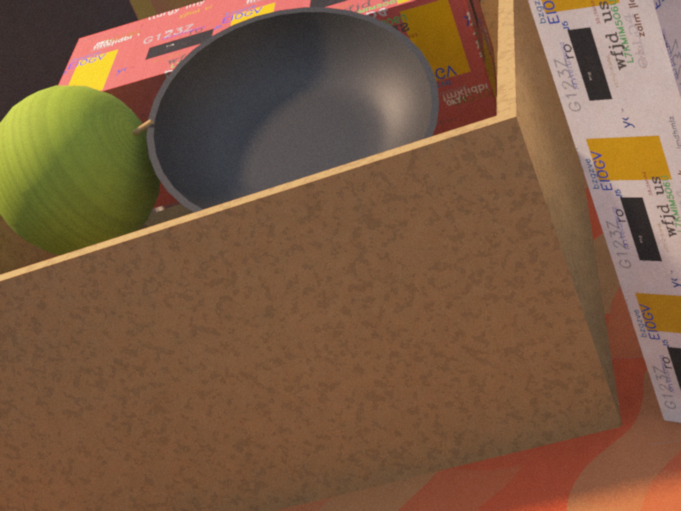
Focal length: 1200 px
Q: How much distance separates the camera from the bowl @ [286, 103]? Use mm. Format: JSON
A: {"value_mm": 530}
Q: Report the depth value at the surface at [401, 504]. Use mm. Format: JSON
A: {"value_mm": 425}
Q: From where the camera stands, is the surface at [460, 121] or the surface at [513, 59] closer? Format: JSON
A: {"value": "surface at [513, 59]"}
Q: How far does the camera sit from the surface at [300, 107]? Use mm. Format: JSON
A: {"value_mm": 528}
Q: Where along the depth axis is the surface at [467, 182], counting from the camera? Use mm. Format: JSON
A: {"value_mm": 384}
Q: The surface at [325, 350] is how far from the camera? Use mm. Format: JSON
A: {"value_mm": 418}
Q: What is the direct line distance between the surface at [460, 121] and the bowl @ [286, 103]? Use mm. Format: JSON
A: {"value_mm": 89}
